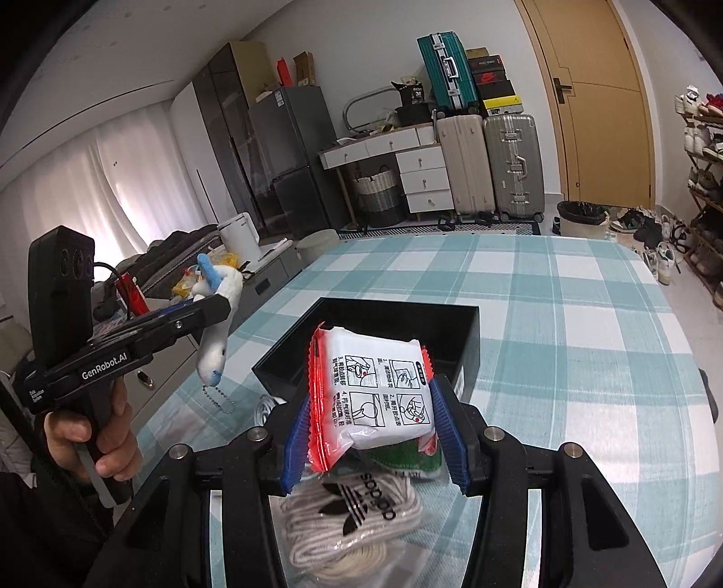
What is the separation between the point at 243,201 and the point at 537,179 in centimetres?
284.6

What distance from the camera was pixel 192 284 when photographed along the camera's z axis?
0.95 m

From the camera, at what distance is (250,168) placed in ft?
7.70

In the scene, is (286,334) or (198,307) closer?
(198,307)

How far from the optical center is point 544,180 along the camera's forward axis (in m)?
1.73

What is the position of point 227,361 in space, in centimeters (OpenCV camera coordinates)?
(-23.1, 7.5, 38.6)

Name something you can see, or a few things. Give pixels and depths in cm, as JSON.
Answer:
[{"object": "green packet", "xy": [407, 462], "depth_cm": 16.6}, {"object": "checked teal-and-white tablecloth", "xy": [565, 317], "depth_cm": 27.8}]

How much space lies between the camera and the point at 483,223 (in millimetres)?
1714

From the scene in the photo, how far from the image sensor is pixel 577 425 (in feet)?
0.57

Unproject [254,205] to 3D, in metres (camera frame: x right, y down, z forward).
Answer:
(-1.305, -1.172, 2.642)

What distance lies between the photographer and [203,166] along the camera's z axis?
8.315 ft

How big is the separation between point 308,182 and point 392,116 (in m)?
0.91

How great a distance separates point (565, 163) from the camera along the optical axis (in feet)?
5.08

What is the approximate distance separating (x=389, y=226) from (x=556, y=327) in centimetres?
197.5

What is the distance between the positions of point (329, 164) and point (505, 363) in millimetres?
2204

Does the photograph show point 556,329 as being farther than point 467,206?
No

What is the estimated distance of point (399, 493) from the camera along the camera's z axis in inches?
6.21

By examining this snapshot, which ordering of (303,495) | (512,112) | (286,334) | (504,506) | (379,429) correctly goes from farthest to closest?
(512,112) → (286,334) → (303,495) → (379,429) → (504,506)
